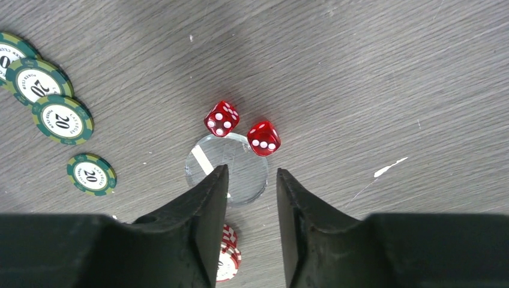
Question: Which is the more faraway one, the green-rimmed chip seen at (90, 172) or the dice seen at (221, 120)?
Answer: green-rimmed chip

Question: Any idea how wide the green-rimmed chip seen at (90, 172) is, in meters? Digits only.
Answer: 0.04

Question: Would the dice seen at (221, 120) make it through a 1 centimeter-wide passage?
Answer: no

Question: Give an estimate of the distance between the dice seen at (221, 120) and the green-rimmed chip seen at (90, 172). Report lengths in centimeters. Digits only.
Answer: 13

